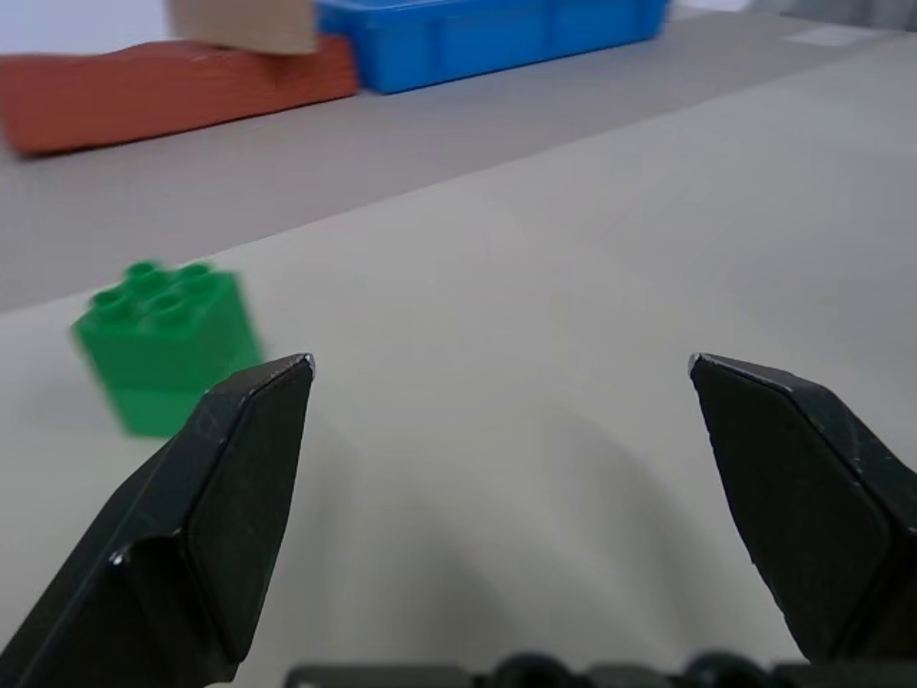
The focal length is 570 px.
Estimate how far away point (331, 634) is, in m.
0.113
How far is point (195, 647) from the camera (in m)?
0.064
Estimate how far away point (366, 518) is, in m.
0.135
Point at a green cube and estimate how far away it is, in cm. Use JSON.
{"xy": [166, 333], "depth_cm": 14.2}
